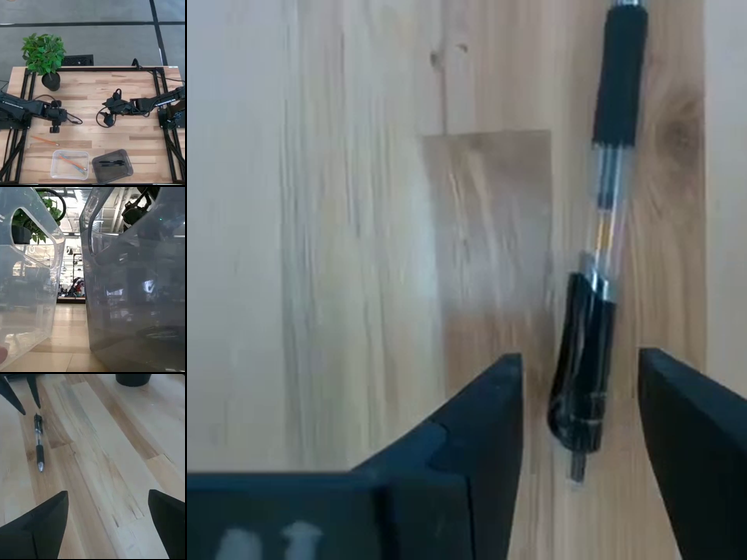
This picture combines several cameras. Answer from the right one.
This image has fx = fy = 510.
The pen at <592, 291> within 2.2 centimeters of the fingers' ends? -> No
